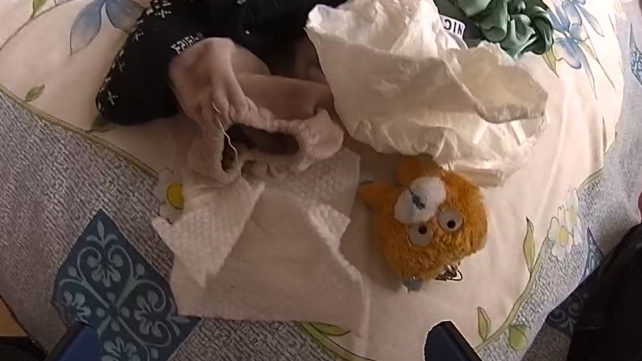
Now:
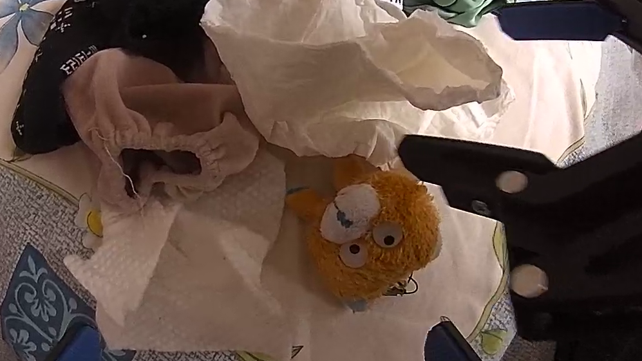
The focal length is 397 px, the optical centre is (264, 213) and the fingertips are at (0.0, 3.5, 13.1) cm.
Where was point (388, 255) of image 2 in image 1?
[449, 237]
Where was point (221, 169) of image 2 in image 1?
[314, 153]
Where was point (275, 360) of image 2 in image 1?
[338, 331]
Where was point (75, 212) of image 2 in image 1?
[153, 184]
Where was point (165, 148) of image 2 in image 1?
[268, 129]
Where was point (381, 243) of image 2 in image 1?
[445, 227]
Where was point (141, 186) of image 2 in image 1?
[235, 162]
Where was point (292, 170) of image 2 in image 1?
[365, 164]
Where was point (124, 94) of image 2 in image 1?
[237, 77]
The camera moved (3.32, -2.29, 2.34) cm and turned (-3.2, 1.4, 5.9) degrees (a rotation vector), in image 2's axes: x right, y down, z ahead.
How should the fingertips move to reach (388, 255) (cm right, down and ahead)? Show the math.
Same point in image 1: (449, 237)
Lens distortion: large, but it has little effect on this depth
Corrected for the turn = (449, 237) rotated by (3.2, -1.4, -5.9) degrees = (438, 196)
Disparity in y = 196 − 255 = -59 px
Pixels from centre = 196 − 213 = -17 px
Depth = (focal length × move down − pixels from centre × move ahead) / disparity = (397 × (-2.29) − (-17) × 2.34) / (-59) = (-909.13 − (-39.78)) / (-59) = -869.35 / (-59) = 14.7 cm
Right of the camera ≈ 4.8 cm
Down from the camera ≈ 1.6 cm
Offset = (right, down, depth) − fingertips = (4.8, 1.6, 14.7) − (0.0, 3.5, 13.1) = (4.8, -1.9, 1.6) cm
Would closing now pinch that exact spot? no
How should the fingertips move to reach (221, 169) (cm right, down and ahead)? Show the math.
Same point in image 1: (314, 153)
Lens distortion: small
Corrected for the turn = (314, 153) rotated by (3.2, -1.4, -5.9) degrees = (297, 126)
Disparity in x = 297 − 221 = 76 px
Pixels from centre = 297 − 264 = 33 px
Depth = (focal length × move right − pixels from centre × move ahead) / disparity = (397 × 3.32 − 33 × 2.34) / 76 = (1318.04 − 77.22) / 76 = 1240.82 / 76 = 16.3 cm
Right of the camera = (x − centre x) × depth / focal length = (221 − 264) × 16.3 / 397 = -1.8 cm
Down from the camera = (y − centre y) × depth / focal length = (169 − 213) × 16.3 / 397 = -1.8 cm
Offset = (right, down, depth) − fingertips = (-1.8, -1.8, 16.3) − (0.0, 3.5, 13.1) = (-1.8, -5.3, 3.2) cm
Would closing now pinch that exact spot? no
